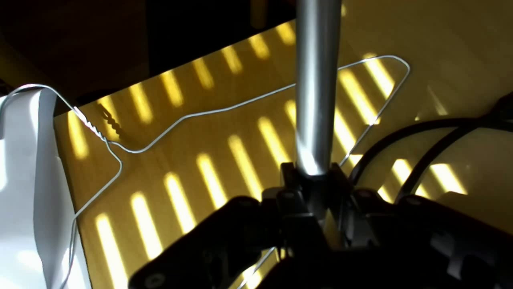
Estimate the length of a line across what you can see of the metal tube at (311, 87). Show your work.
True size ≈ 1.8 cm
Edge pixels: (296, 87), (335, 88)
Size in the image = √((335 - 296)² + (88 - 87)²) = 39 px
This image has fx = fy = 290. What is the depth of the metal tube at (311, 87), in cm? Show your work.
Depth = focal length × true size / size in the image = 290 × 1.8 / 39 = 13.4 cm
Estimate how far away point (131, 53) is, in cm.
107.6
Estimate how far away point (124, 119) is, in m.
0.241
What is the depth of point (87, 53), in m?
1.073
